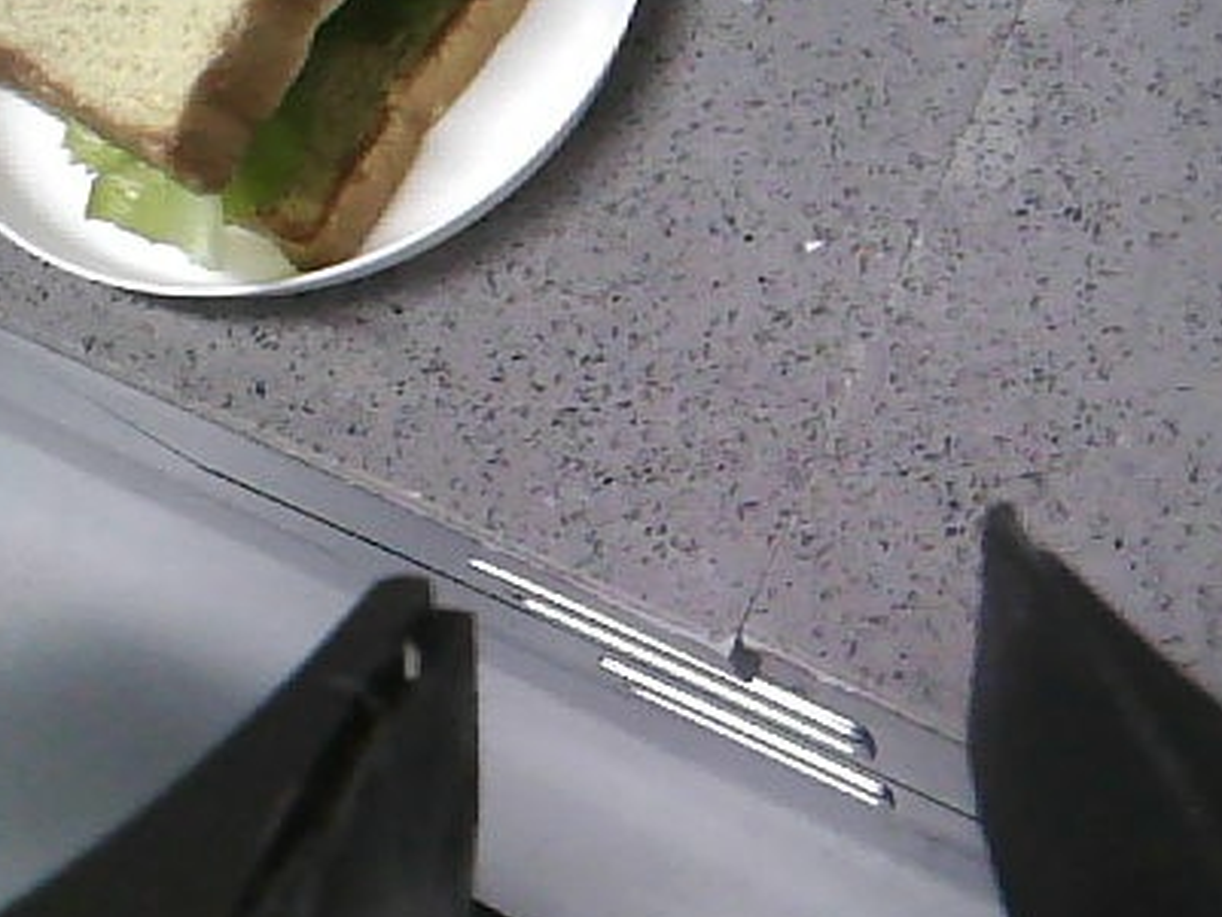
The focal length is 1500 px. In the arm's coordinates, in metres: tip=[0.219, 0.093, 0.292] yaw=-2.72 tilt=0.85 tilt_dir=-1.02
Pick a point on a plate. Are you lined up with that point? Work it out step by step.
Plate: at (1, 147)
Where the gripper would land if it went straight down: (874, 891)
Error right in the image ~ -0.194 m
Error up in the image ~ 0.168 m
Image right, in the arm's axes = (cos(yaw), sin(yaw)) = (cos(-2.72), sin(-2.72)) = (-0.912, -0.409)
Image up, in the arm's axes = (-sin(yaw), cos(yaw)) = (0.409, -0.912)
Move = error right * image right + error up * image up = -0.194 * (-0.912, -0.409) + 0.168 * (0.409, -0.912) = (0.246, -0.074) m
Goal = tip + move = (0.219, 0.093) + (0.246, -0.074) = (0.465, 0.019) m
Length of the move = sqrt(0.246**2 + (-0.074)**2) = 0.257 m
Lined up (within 0.02 m)? 0.257 >= 0.02, so no
